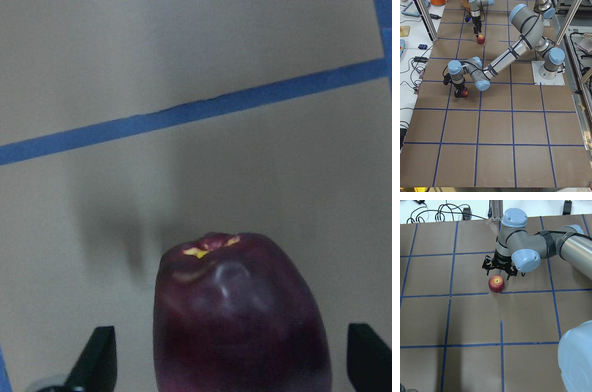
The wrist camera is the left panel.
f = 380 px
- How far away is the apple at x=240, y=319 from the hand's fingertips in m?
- 0.012 metres
